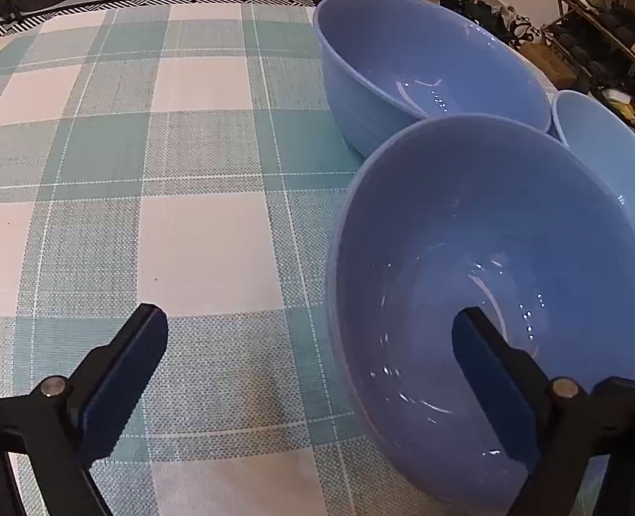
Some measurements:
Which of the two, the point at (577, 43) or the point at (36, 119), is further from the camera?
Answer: the point at (577, 43)
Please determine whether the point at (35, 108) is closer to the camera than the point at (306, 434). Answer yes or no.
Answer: no
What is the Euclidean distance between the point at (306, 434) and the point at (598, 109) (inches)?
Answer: 12.0in
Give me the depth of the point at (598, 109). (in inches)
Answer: 8.5in
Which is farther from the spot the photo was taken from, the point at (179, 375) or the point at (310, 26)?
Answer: the point at (310, 26)
